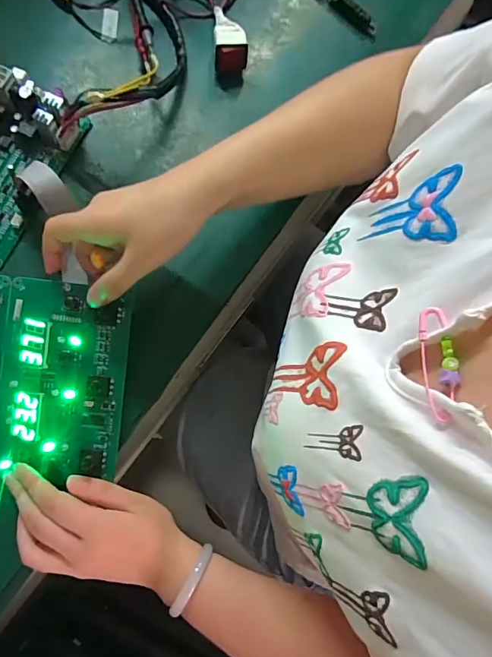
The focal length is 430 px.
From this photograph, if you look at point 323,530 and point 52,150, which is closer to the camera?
point 323,530

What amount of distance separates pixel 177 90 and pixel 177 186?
192 mm

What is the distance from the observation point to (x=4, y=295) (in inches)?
13.43

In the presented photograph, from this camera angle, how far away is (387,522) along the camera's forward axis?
20.6 cm

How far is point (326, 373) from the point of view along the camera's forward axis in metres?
0.262

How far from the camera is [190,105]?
449mm

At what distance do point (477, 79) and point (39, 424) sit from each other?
15.19 inches

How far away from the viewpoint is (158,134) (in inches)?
17.17

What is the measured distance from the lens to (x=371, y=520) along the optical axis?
21.3 cm

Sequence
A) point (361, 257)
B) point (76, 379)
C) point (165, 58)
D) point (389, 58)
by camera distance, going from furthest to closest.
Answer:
point (165, 58) > point (389, 58) > point (76, 379) > point (361, 257)

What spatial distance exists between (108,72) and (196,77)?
0.299ft

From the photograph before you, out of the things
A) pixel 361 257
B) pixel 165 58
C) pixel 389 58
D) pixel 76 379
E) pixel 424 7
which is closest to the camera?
pixel 361 257

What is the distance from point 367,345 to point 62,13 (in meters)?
0.471

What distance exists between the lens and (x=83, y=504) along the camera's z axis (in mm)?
313

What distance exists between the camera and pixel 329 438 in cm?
24.5

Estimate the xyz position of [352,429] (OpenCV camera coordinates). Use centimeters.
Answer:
(5.5, 5.6, 23.6)

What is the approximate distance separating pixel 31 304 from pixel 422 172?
29.8cm

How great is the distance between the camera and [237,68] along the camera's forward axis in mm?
461

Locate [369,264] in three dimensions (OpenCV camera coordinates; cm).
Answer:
(7.5, -3.8, 28.8)

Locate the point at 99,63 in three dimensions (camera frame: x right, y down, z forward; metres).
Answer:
(-0.154, -0.270, 0.452)

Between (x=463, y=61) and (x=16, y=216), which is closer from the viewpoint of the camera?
(x=463, y=61)

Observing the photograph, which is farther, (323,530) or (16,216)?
(16,216)

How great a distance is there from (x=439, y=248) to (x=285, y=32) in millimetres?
358
